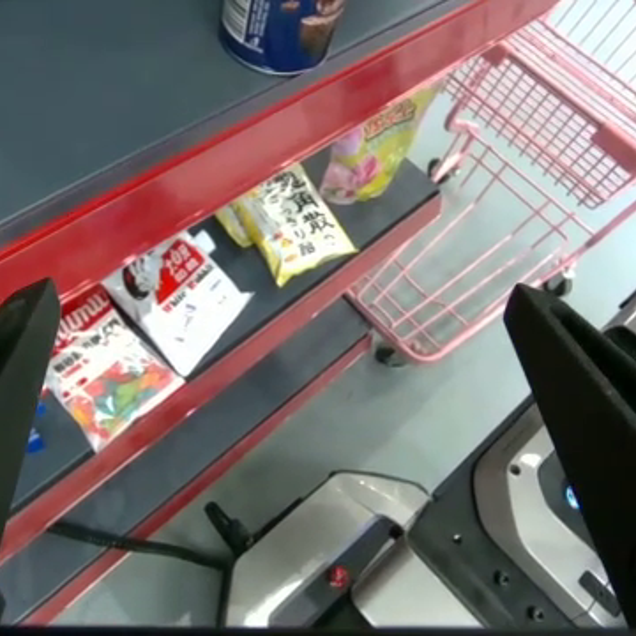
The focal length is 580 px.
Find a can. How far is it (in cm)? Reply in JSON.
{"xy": [276, 32], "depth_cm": 30.5}
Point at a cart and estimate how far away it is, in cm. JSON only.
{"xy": [587, 129], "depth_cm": 71.8}
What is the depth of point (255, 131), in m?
0.308
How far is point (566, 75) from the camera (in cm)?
91.1
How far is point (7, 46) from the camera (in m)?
0.301
